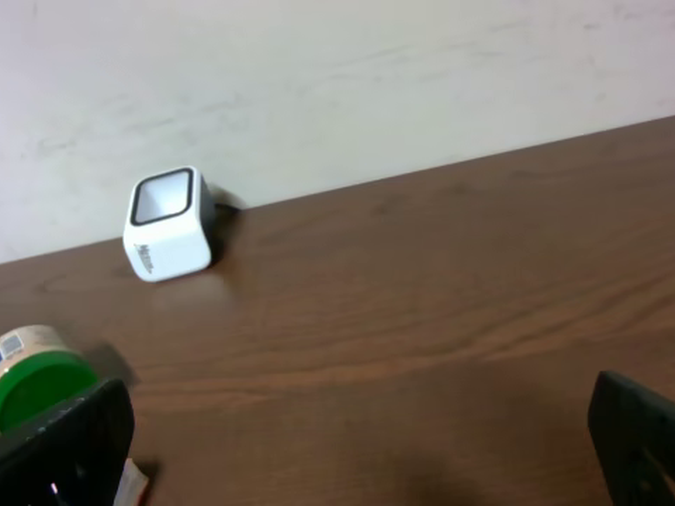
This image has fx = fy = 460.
[request] Pixel (x=615, y=304) and pixel (x=591, y=122): how much farther off is the second one, in cm?
[reply] 25.0 cm.
[request] How far back from the lens is pixel (x=470, y=97), in cm?
[reply] 56.0 cm.
[request] Camera-to-pixel (x=87, y=49) range, in cm?
[reply] 53.7 cm.
[request] In terms of depth, which comes first from the camera: pixel (x=161, y=340) or pixel (x=204, y=472)?
[reply] Pixel (x=204, y=472).
[request] depth of pixel (x=28, y=399)
Use cm.
[reply] 32.1 cm.
